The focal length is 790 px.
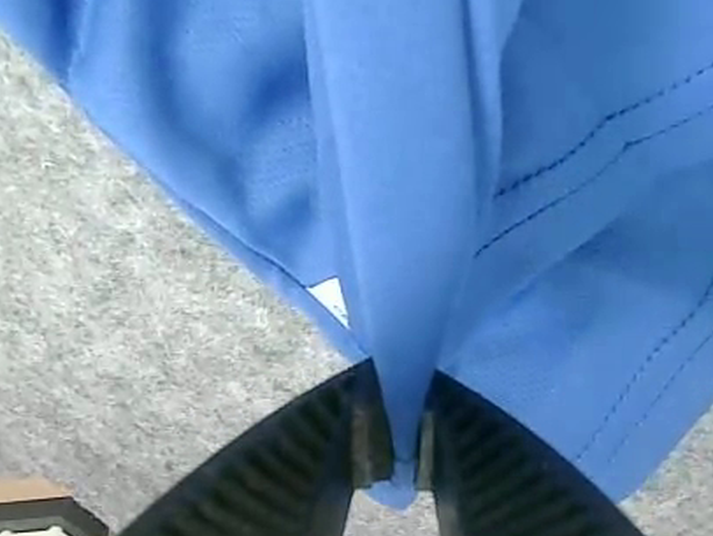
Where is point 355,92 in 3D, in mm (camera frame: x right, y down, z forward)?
(0, -25, 111)

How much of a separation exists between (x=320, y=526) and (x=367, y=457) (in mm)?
22

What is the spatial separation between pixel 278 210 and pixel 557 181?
57mm

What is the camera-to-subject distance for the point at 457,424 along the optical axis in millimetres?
117

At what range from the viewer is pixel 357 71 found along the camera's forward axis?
0.360 feet

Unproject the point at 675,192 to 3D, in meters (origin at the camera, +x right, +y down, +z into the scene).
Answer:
(0.062, -0.015, 0.150)

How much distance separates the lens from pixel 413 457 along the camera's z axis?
13.2 cm

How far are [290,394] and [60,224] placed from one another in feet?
0.210

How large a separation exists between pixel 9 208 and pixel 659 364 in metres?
0.145

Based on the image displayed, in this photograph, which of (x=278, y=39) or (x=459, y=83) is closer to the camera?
(x=459, y=83)

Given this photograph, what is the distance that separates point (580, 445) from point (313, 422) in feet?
0.295

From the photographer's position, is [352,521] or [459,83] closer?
[459,83]

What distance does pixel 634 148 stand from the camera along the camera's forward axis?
0.144 metres

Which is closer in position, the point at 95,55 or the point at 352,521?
the point at 95,55

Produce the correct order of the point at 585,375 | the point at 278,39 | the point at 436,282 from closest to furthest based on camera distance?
the point at 436,282, the point at 278,39, the point at 585,375

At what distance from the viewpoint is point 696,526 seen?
0.195 m

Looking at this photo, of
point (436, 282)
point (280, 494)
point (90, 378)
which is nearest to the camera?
point (280, 494)

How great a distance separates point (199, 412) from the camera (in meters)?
0.202

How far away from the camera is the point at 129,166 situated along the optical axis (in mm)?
170

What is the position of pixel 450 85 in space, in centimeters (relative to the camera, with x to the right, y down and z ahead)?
(1.3, -2.5, 10.8)

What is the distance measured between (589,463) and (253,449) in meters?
0.104

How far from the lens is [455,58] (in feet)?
0.350

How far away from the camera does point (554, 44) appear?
0.450 feet
